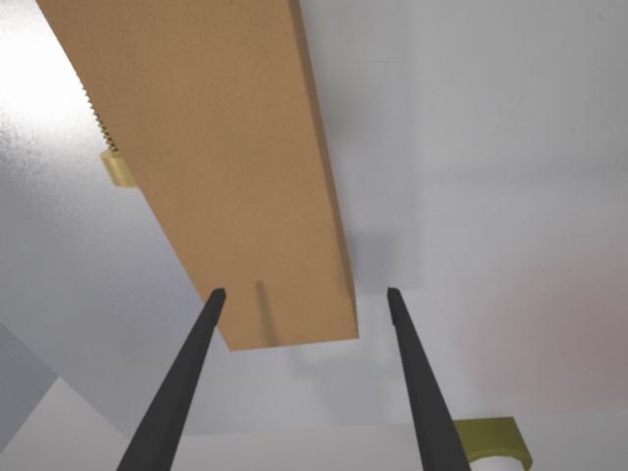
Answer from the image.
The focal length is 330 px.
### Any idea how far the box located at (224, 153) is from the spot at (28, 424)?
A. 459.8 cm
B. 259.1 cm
B.

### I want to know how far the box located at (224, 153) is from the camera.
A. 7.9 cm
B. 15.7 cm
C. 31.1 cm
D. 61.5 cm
B.

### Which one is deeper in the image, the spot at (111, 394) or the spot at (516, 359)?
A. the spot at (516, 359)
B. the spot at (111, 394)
B.

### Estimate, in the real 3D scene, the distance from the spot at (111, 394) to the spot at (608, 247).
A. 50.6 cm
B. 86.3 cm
A.

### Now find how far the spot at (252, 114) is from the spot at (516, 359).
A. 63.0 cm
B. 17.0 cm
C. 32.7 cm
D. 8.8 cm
C.

